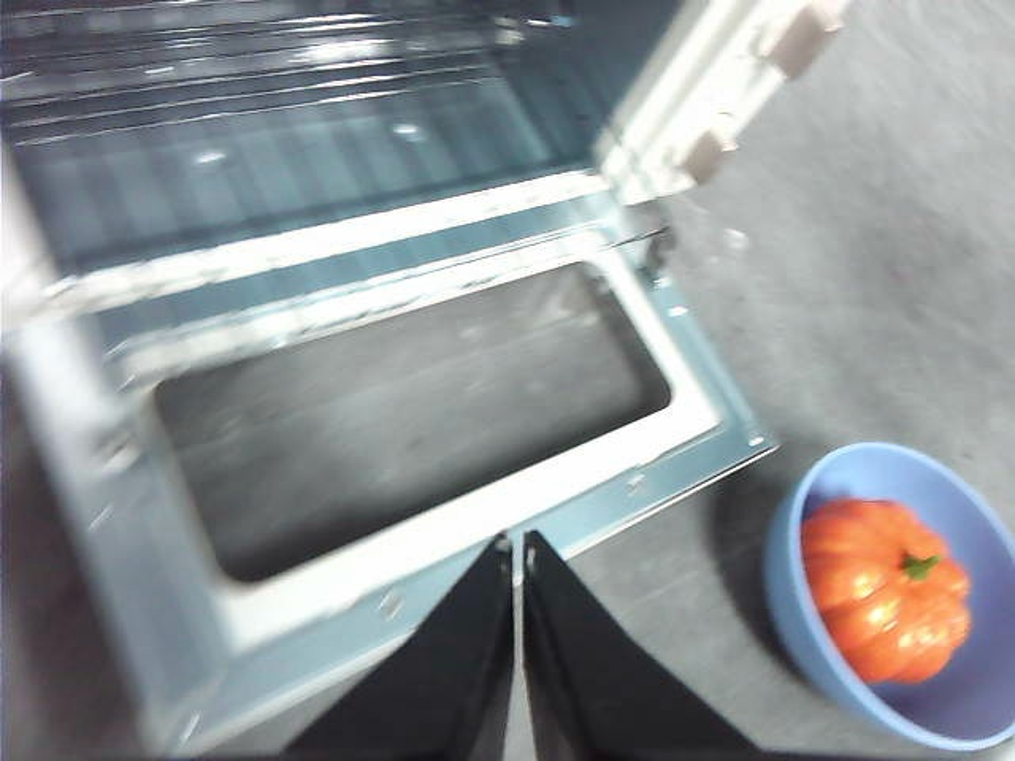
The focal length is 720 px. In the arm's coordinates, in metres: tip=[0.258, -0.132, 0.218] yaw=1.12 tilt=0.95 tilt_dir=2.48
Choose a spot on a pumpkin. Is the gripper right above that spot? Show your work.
Pumpkin: at (885, 590)
Where the gripper would land: (386, 719)
Offset right in the image ≈ 0.206 m
Offset up in the image ≈ 0.051 m
Image right, in the arm's axes = (cos(yaw), sin(yaw)) = (cos(1.12), sin(1.12)) = (0.436, 0.900)
Image up, in the arm's axes = (-sin(yaw), cos(yaw)) = (-0.900, 0.436)
Move = offset right · image right + offset up · image up = 0.206 · (0.436, 0.900) + 0.051 · (-0.900, 0.436) = (0.044, 0.208) m
Target = tip + move = (0.258, -0.132) + (0.044, 0.208) = (0.302, 0.076) m
Length of the move = √(0.044² + 0.208²) = 0.213 m
Lined up (within 0.02 m)? 0.213 ≥ 0.02, so no
